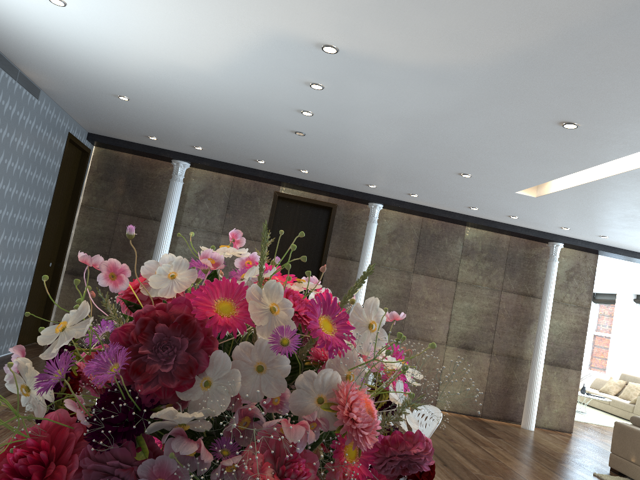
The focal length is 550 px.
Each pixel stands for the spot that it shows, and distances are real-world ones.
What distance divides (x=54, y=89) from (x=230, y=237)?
5941 mm

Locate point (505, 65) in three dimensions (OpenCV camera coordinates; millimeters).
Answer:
(1140, -1071, 3410)

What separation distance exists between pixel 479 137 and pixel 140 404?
465 centimetres

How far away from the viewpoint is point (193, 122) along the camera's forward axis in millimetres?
6150

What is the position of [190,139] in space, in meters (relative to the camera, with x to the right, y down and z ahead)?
(-1.62, -1.26, 6.94)

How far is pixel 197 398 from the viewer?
1.83ft

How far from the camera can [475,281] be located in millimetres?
8756

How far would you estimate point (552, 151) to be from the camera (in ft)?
15.7

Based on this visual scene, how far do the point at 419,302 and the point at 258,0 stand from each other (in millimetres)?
6212

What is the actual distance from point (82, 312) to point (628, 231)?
8043 mm

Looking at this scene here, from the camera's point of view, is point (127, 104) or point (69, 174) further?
point (69, 174)

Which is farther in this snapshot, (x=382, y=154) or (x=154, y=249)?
(x=154, y=249)

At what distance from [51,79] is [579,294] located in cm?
809

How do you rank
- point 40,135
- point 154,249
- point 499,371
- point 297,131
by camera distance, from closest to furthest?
point 297,131, point 40,135, point 154,249, point 499,371

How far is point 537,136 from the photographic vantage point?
4.51m

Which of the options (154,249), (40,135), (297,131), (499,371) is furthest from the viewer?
(499,371)

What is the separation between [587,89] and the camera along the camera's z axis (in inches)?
138

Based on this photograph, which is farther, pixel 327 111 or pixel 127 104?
pixel 127 104

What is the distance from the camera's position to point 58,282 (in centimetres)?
777

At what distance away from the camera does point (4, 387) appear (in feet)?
16.9

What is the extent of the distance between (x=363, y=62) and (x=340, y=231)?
4.90m

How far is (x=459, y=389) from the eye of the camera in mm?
8601

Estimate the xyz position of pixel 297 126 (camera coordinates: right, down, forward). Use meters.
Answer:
(-0.22, -1.13, 5.53)
